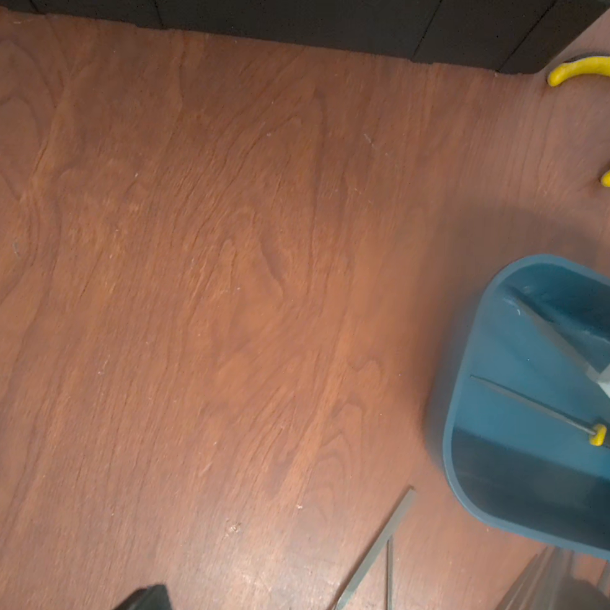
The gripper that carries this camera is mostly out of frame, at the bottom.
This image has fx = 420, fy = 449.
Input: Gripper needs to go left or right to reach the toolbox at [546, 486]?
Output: right
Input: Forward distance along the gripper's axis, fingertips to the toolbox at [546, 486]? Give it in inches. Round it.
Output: around 8 in
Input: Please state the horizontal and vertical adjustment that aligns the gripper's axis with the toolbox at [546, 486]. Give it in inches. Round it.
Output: right: 6 in / down: 6 in
